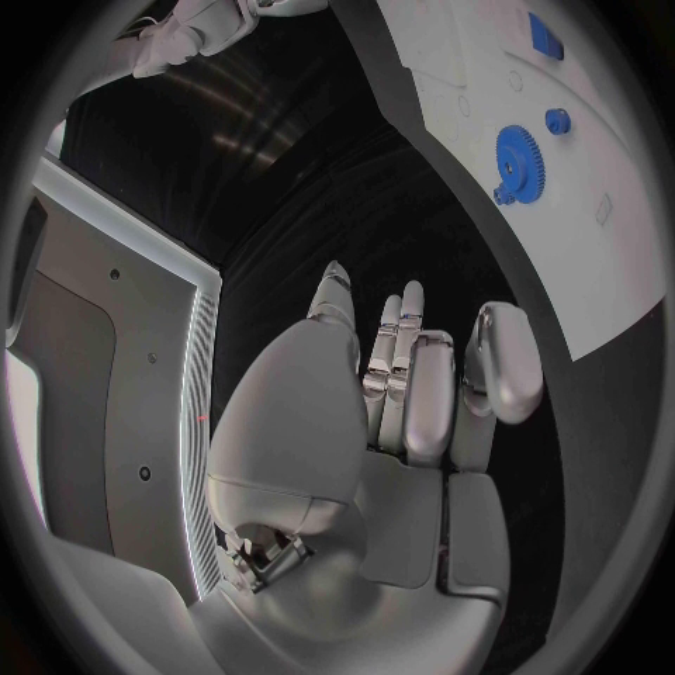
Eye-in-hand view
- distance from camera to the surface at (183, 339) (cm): 125.2
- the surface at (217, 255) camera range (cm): 157.4
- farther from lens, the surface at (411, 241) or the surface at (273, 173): surface at (273, 173)
